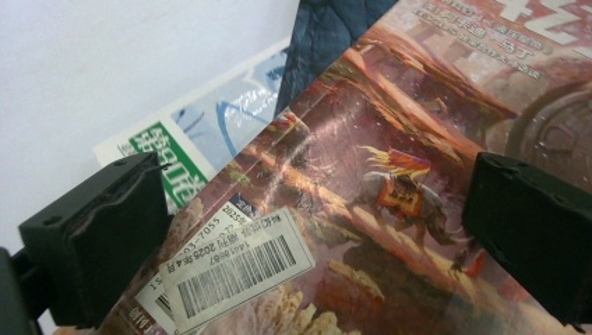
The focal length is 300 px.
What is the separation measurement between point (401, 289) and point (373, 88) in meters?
0.066

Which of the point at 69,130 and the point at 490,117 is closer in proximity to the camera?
the point at 490,117

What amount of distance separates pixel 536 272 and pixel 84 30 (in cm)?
22.4

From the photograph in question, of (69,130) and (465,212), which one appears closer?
(465,212)

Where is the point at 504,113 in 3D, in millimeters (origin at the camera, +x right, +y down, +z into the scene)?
(82, -21, 118)

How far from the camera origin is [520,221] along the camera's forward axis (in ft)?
0.234

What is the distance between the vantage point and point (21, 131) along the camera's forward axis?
13.8 centimetres

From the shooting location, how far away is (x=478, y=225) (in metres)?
0.083

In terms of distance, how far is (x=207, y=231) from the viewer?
8.7cm

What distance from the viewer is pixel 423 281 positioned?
80 millimetres

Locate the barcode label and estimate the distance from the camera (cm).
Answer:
(238, 268), 8.2 cm

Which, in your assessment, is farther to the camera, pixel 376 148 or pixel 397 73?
pixel 397 73

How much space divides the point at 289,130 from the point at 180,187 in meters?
0.046

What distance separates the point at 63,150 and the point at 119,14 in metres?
0.091

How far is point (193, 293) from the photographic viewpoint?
80 millimetres

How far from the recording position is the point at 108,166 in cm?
7.8

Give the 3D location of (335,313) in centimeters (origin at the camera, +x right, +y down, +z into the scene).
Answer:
(1.0, 3.7, 7.7)

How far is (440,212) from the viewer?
0.288ft
